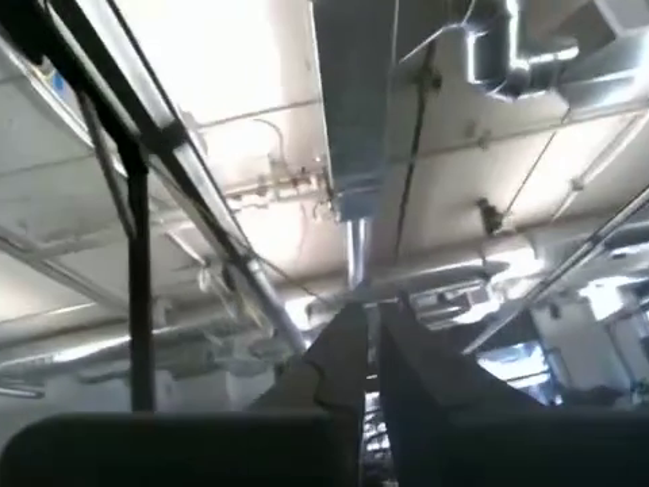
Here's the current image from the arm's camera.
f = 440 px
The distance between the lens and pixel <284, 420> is 0.04 m.
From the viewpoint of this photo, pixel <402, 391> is 0.08 m away.
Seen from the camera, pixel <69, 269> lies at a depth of 2.36 m.
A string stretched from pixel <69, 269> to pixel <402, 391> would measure 2.67 m.
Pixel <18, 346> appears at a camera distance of 3.07 m.
